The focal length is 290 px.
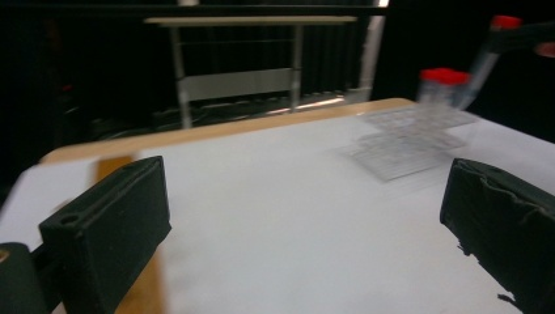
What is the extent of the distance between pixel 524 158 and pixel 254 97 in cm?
212.2

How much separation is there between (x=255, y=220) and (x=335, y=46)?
2.44 m

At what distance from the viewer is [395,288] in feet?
0.80

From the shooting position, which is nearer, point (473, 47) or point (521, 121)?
point (521, 121)

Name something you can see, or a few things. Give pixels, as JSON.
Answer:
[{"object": "clear rack", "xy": [410, 140]}]

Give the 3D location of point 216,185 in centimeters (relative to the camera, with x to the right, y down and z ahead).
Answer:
(-7.9, 3.5, 36.7)

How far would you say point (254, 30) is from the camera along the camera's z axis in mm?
2011

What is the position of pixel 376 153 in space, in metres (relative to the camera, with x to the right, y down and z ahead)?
(0.155, -0.006, 0.447)

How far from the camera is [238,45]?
200.8 cm

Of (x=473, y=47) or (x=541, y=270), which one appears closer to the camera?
(x=541, y=270)

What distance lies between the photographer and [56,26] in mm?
1609

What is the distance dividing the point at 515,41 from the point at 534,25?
0.067 feet

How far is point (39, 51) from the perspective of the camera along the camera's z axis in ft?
3.69

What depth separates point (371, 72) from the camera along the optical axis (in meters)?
2.77

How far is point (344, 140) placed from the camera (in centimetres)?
49.0

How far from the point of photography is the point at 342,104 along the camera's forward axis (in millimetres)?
2466

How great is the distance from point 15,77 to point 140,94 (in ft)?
1.84

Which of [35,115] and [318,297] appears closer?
[318,297]
